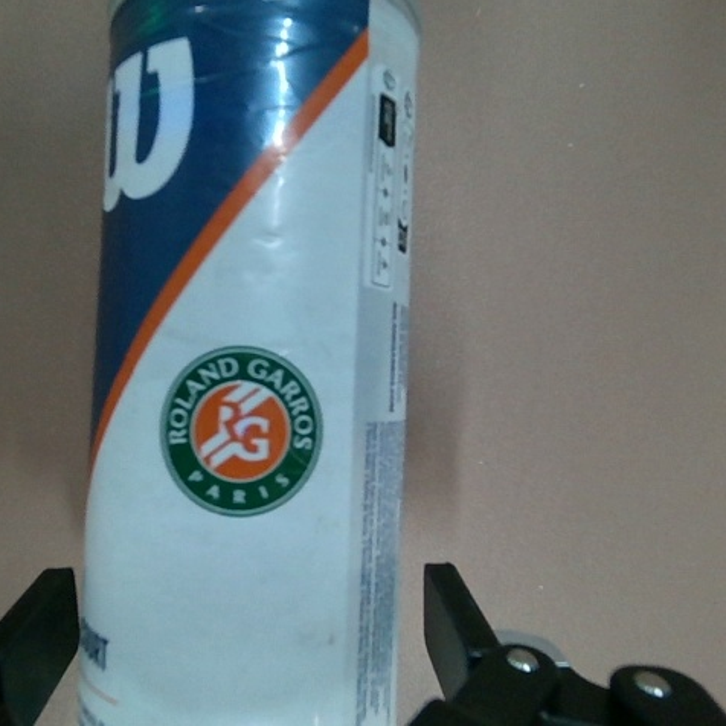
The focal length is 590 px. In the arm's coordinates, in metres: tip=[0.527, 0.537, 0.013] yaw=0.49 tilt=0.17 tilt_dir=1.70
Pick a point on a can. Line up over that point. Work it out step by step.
Can: pixel (241, 577)
Spot straight below the gripper: (251, 577)
Offset right in the picture ≈ -0.001 m
Offset up in the picture ≈ 0.017 m
Picture right, in the arm's axes = (cos(yaw), sin(yaw)) = (cos(0.49), sin(0.49)) = (0.882, 0.471)
Picture up, in the arm's axes = (-sin(yaw), cos(yaw)) = (-0.471, 0.882)
Move = offset right × picture right + offset up × picture up = -0.001 × (0.882, 0.471) + 0.017 × (-0.471, 0.882) = (-0.009, 0.015) m
Goal = tip + move = (0.527, 0.537) + (-0.009, 0.015) = (0.518, 0.552) m
Distance to move = √((-0.009)² + 0.015²) = 0.017 m
Already lined up (within 0.02 m)? 0.017 < 0.02, so yes
